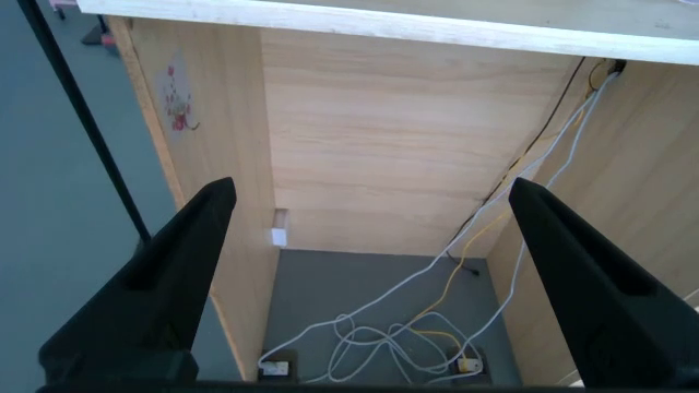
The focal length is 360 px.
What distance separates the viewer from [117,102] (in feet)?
5.22

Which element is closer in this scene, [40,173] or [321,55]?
[321,55]

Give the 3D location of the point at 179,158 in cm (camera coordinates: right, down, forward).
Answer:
(-17.8, -5.1, 38.7)

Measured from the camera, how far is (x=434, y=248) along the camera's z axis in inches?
48.88

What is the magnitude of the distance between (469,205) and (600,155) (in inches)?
14.34

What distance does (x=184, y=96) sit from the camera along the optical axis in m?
0.39

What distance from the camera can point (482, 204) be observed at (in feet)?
3.57

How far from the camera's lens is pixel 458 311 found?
1.14 m

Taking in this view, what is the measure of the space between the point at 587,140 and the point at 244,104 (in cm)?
73.6

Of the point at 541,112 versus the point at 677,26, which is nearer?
the point at 677,26

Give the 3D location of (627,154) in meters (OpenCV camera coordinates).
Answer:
(0.538, -0.105, 0.732)

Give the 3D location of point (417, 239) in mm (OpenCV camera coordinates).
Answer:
(215, 105, 1206)

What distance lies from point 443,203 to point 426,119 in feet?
0.98

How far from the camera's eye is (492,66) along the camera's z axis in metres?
0.79

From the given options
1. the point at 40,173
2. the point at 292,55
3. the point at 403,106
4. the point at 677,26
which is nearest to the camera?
the point at 677,26

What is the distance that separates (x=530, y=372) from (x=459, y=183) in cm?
54.0

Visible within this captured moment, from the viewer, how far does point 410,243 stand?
48.02 inches

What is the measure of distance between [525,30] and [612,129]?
0.67 m

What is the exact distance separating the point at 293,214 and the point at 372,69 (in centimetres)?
49.9

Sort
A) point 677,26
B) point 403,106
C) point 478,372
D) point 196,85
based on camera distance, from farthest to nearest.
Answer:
point 478,372
point 403,106
point 196,85
point 677,26

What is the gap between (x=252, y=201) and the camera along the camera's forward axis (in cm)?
76.5

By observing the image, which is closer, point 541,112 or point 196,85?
point 196,85

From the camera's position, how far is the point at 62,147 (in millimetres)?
1415
